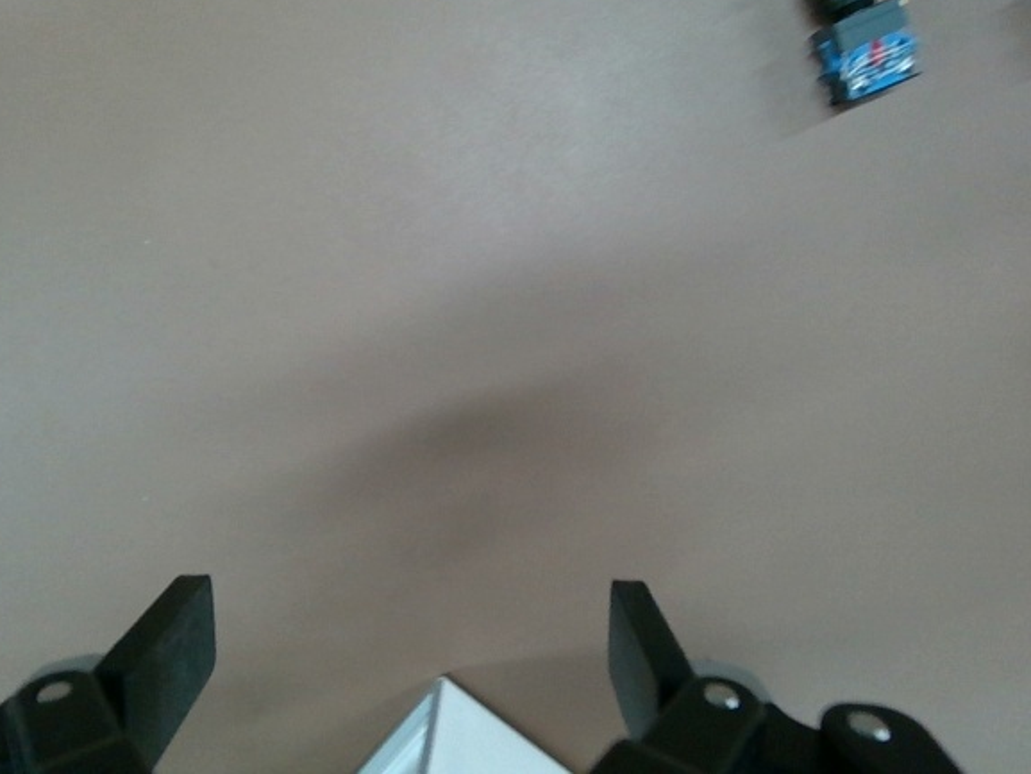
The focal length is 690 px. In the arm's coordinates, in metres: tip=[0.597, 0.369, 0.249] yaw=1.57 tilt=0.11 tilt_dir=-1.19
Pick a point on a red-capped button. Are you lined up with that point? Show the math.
Red-capped button: pixel (853, 6)
Where the gripper would land: (486, 380)
Offset right in the picture ≈ 0.185 m
Offset up in the picture ≈ 0.194 m
Picture right, in the arm's axes = (cos(yaw), sin(yaw)) = (cos(1.57), sin(1.57)) = (0.001, 1.000)
Picture up, in the arm's axes = (-sin(yaw), cos(yaw)) = (-1.000, 0.001)
Move = offset right · picture right + offset up · picture up = 0.185 · (0.001, 1.000) + 0.194 · (-1.000, 0.001) = (-0.194, 0.185) m
Goal = tip + move = (0.597, 0.369) + (-0.194, 0.185) = (0.403, 0.554) m
Length of the move = √((-0.194)² + 0.185²) = 0.268 m
Lined up (within 0.02 m)? 0.268 ≥ 0.02, so no
